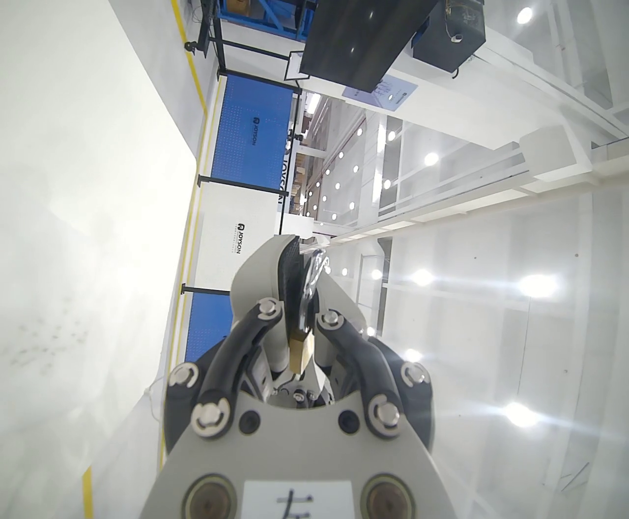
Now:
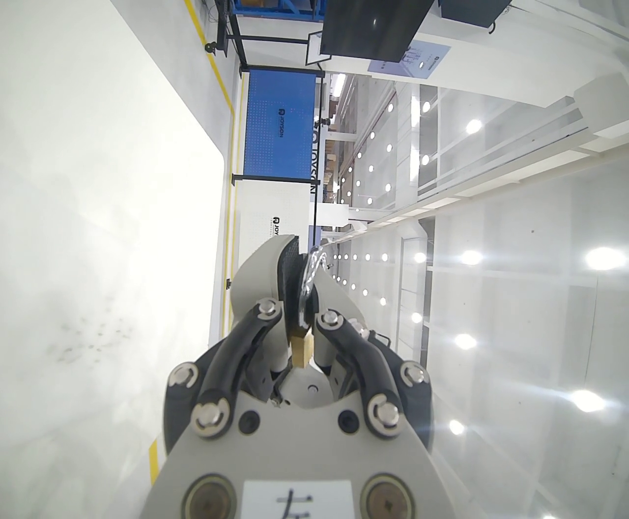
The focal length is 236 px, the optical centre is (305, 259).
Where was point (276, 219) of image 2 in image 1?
[241, 226]
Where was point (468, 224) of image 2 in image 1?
[421, 247]
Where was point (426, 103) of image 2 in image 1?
[392, 132]
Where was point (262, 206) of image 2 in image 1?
[227, 211]
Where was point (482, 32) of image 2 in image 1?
[446, 76]
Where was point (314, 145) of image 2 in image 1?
[286, 157]
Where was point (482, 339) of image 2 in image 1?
[428, 354]
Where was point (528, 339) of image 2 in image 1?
[468, 355]
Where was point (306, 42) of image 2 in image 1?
[287, 59]
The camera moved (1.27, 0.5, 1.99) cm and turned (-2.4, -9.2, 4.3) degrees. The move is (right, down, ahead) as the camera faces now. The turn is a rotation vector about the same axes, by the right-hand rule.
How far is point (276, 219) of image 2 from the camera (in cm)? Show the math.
Match in image 1: (241, 226)
Lens distortion: small
Corrected for the turn = (241, 226) rotated by (2.4, 9.2, -4.3) degrees = (277, 220)
Shift in x = 277 - 276 = 1 px, too small to triangulate
Depth by eye ~ 327.3 cm
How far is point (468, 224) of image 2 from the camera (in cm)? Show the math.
Match in image 1: (421, 247)
Lens distortion: small
Corrected for the turn = (421, 247) rotated by (2.4, 9.2, -4.3) degrees = (471, 224)
Shift in x = 471 - 468 = 3 px, too small to triangulate
Depth by eye ~ 687.4 cm
